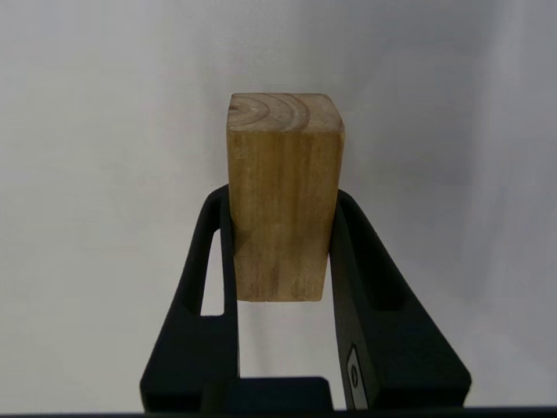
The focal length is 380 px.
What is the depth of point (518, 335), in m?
0.18
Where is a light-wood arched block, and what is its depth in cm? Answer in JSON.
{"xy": [281, 197], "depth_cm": 10.3}
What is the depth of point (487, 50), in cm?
12.5
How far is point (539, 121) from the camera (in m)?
0.13
